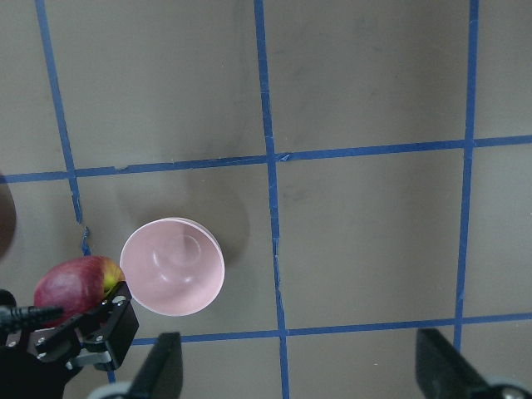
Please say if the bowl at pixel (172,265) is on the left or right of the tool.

left

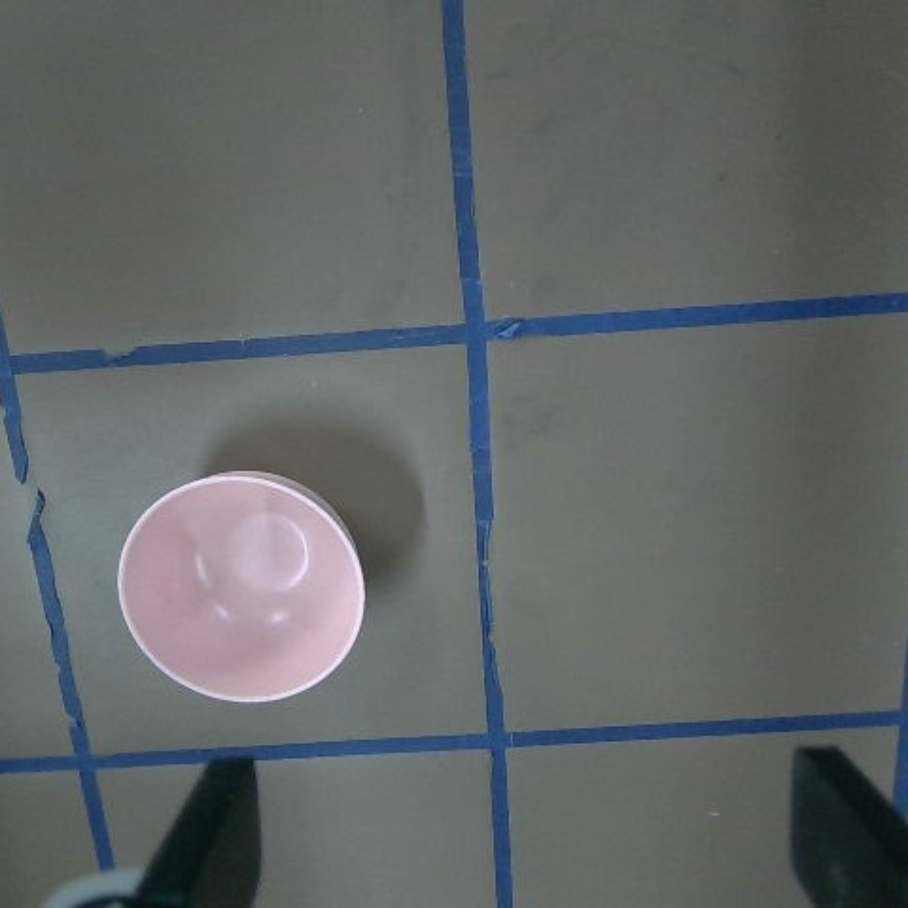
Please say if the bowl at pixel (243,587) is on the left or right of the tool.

left

